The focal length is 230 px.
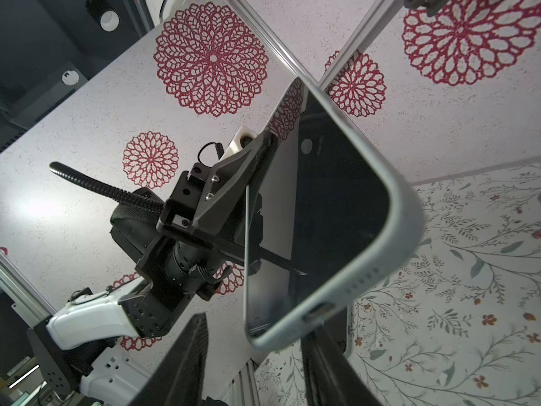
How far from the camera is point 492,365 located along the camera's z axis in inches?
11.62

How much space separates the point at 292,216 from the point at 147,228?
20.6cm

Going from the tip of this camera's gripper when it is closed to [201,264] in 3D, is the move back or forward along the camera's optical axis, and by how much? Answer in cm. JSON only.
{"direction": "forward", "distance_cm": 13.1}

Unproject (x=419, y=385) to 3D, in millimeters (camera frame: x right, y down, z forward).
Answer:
(204, 236, 334)

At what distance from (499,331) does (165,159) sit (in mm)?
782

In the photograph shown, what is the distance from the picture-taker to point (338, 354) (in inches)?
2.88

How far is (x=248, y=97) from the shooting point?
763mm

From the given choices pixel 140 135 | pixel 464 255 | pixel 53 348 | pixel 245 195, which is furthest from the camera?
pixel 140 135

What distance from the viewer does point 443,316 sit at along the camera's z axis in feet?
1.249

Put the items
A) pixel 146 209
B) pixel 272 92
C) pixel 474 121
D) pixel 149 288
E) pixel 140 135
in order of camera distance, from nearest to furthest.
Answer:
pixel 146 209, pixel 149 288, pixel 474 121, pixel 140 135, pixel 272 92

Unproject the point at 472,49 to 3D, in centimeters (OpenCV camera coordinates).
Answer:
(38.5, -27.6, 45.3)

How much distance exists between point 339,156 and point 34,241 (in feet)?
2.877

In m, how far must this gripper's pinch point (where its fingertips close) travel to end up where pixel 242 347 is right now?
0.726

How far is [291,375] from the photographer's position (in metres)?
0.524

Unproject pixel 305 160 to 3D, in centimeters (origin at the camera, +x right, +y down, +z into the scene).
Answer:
(1.6, -1.8, 10.5)

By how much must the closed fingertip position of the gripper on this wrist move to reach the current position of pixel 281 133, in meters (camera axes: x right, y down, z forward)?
(0.015, -0.092, 0.057)

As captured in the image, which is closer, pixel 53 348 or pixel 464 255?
pixel 53 348

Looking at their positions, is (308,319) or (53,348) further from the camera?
(53,348)

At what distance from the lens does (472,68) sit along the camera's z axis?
0.475 m

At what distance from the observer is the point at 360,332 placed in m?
0.476

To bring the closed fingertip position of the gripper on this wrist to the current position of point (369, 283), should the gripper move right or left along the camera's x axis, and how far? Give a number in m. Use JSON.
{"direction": "right", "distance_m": 0.032}

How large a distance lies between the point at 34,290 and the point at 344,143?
890 mm

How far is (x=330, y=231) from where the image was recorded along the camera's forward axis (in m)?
0.071

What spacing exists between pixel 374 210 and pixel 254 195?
0.347ft

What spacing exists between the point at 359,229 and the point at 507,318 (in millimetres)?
406

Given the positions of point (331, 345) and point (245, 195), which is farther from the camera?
point (245, 195)

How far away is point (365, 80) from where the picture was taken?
25.79 inches
